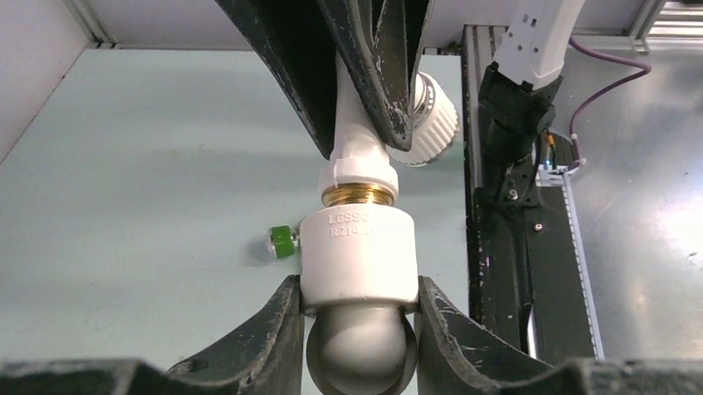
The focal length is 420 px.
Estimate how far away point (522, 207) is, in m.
0.549
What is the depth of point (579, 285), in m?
0.493
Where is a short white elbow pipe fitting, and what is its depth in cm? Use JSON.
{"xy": [359, 269], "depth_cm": 11.5}
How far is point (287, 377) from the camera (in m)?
0.089
